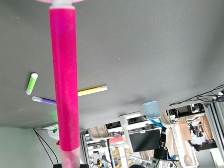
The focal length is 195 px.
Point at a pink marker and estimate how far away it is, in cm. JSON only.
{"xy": [63, 78], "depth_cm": 11.6}
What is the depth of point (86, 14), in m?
0.303
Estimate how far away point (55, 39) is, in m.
0.110
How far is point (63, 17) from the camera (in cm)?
10.5
